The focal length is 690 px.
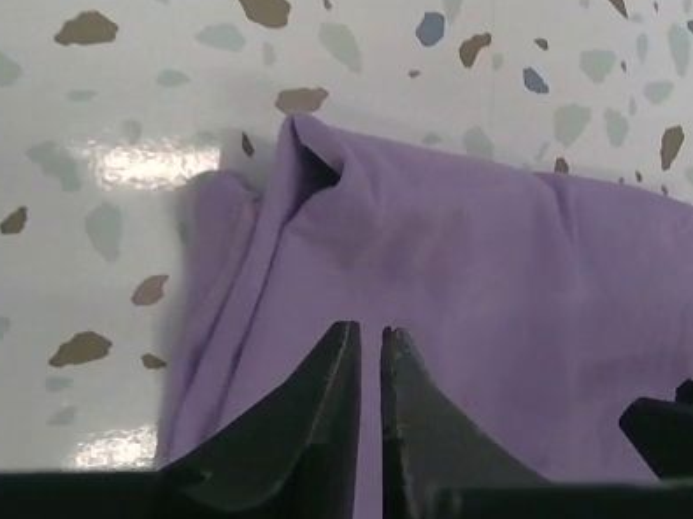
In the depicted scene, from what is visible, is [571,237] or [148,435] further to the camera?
[571,237]

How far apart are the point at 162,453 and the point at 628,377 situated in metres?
0.21

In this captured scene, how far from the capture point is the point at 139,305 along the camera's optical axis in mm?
246

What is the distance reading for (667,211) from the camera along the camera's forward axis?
12.57 inches

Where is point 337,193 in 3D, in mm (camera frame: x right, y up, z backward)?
(-3, 23, -238)

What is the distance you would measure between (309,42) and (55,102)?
9.2 cm

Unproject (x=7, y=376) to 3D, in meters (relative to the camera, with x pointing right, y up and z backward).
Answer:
(-0.109, -0.038, -0.233)

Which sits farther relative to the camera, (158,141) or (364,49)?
(364,49)

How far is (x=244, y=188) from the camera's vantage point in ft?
0.82

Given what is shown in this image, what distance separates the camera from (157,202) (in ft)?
0.80

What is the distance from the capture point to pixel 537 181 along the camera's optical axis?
0.935ft

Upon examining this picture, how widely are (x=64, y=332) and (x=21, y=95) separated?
79 mm

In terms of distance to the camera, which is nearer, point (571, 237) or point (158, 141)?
point (158, 141)

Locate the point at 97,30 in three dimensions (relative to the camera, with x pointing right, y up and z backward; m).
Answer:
(-0.083, 0.077, -0.232)

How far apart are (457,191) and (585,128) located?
9.2 cm

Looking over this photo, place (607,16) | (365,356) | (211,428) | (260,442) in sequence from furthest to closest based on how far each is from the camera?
(607,16) > (211,428) > (365,356) > (260,442)

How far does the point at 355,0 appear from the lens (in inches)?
10.43

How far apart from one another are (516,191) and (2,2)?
196mm

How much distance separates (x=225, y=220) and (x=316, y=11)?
88mm

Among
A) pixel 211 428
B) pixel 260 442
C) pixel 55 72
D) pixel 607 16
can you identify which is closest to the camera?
pixel 260 442

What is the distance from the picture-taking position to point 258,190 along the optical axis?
0.846 feet

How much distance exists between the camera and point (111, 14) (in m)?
0.23

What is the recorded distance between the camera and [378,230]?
0.822ft
